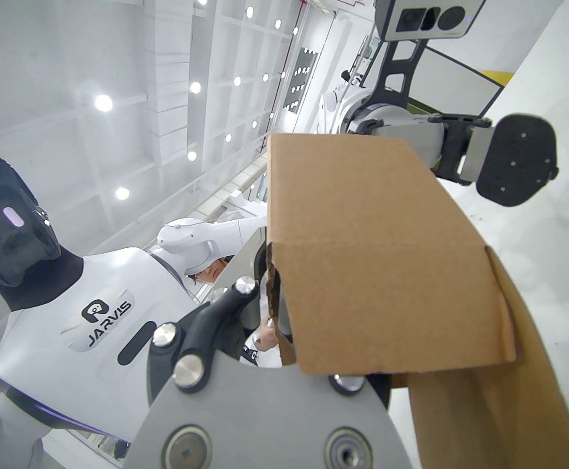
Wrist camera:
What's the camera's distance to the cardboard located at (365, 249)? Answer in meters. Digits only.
0.07
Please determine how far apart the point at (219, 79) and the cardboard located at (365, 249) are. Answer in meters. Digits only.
5.72
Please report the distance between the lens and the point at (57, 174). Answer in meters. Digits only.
2.94
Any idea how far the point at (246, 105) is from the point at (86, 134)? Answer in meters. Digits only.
3.81
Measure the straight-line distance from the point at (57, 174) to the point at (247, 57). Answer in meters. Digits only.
4.56
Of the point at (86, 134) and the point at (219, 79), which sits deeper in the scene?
point at (219, 79)
